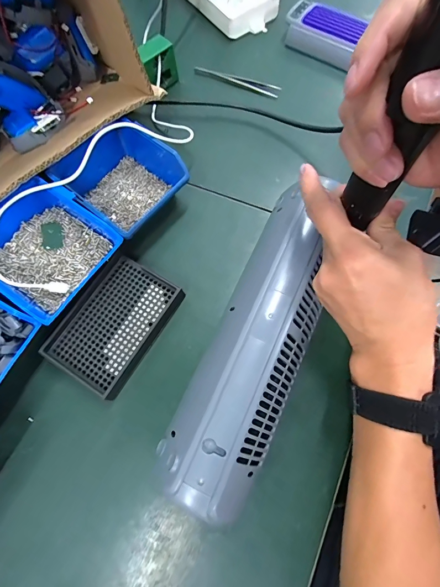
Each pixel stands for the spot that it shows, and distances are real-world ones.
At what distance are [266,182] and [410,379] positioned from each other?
0.284 meters

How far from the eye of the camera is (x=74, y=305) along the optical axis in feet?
1.126

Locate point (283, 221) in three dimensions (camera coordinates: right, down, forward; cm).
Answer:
(6.1, -6.9, 30.2)

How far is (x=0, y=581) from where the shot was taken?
0.916 ft

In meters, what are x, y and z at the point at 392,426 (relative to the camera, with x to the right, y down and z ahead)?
(0.119, 0.092, 0.214)

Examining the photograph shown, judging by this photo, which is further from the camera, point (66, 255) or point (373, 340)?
point (66, 255)

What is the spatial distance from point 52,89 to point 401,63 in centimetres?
44.1

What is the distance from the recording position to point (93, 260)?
351 mm

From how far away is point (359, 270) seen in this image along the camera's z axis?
0.701ft

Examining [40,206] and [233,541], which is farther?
[40,206]

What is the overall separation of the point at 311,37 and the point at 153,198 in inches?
13.64

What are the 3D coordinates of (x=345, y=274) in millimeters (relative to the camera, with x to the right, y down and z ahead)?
(87, -13, 216)

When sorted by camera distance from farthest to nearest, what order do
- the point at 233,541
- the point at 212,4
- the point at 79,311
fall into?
the point at 212,4 > the point at 79,311 > the point at 233,541

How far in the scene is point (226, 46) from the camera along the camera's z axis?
1.640 ft

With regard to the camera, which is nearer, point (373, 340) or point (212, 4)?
point (373, 340)

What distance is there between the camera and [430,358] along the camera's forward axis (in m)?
0.217

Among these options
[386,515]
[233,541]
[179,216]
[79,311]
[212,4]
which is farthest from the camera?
[212,4]

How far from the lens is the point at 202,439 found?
231 mm

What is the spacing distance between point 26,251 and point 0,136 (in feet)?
0.579

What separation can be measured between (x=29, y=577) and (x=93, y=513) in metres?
0.070

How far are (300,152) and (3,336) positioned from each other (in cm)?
41.3

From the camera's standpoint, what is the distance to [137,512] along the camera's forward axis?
295 millimetres

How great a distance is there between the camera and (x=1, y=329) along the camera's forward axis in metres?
0.320
